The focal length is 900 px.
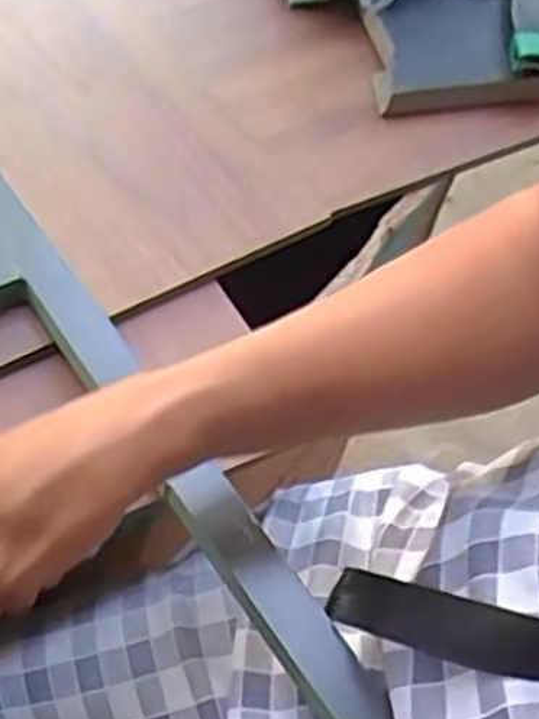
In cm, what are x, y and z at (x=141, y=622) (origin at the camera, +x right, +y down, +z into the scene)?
(-6.2, 12.8, 42.2)

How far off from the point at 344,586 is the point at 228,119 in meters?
0.34

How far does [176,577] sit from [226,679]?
0.07m

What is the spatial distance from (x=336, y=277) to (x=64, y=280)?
0.524 feet

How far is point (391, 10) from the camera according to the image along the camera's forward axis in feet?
2.19

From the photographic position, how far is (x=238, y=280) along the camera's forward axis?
52.2 cm

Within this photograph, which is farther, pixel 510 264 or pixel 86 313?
pixel 86 313

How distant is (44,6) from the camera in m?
0.64

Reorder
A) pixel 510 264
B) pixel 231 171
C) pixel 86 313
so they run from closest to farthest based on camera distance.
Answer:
1. pixel 510 264
2. pixel 86 313
3. pixel 231 171

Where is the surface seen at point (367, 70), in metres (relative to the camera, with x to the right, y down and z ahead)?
(0.061, -0.188, 0.653)

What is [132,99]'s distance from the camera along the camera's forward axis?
596 mm

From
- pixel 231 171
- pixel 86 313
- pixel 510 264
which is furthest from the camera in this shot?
pixel 231 171

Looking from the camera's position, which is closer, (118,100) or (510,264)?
(510,264)

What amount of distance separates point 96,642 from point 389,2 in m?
0.47

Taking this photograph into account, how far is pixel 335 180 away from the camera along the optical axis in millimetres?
585

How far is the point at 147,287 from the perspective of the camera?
48.8 centimetres

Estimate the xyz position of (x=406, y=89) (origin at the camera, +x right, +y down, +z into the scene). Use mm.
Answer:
(83, -168, 627)

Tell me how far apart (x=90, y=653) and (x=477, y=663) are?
7.62 inches

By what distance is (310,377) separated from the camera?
1.091 feet

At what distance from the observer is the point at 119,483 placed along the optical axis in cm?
29.4

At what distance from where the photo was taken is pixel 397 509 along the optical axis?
0.43 metres

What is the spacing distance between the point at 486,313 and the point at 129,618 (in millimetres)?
214

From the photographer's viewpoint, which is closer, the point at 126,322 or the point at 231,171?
the point at 126,322
